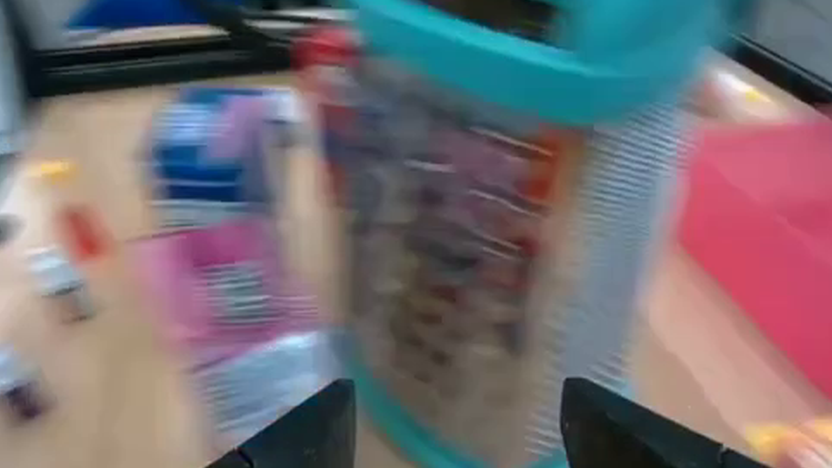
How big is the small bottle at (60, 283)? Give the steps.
Actual size: about 4.8 cm
Edges: (43, 248), (79, 321)
Apparent size = sqrt((79 - 43)^2 + (321 - 248)^2) = 81 px
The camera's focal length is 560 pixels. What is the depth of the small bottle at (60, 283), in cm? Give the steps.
Distance = focal length * actual size / apparent size = 560 * 4.8 / 81 = 33.2 cm
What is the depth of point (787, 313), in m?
0.297
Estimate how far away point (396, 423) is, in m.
0.270
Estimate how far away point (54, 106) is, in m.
0.536
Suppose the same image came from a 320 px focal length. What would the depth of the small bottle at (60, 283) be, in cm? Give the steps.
Distance = focal length * actual size / apparent size = 320 * 4.8 / 81 = 19.0 cm
